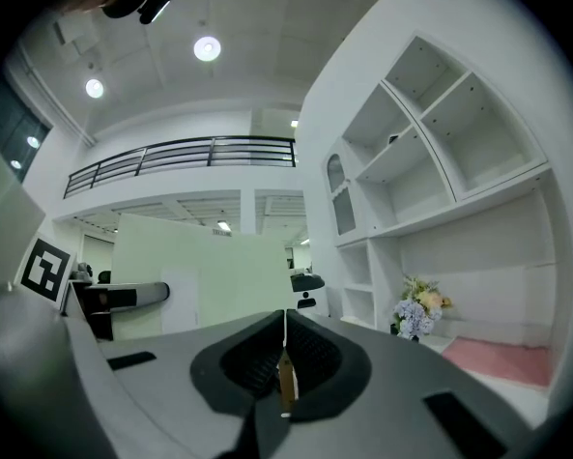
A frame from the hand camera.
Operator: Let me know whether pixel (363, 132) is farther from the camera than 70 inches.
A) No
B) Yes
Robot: A)
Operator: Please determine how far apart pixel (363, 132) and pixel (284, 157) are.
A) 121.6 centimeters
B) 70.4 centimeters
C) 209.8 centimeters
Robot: C)
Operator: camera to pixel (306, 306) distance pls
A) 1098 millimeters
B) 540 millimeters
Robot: A)
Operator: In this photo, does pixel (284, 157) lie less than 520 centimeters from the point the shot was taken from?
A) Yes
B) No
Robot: A)
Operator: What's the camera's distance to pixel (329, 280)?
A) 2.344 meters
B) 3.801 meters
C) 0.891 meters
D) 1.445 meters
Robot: D)
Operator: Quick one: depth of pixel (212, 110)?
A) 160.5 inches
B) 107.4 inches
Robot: B)
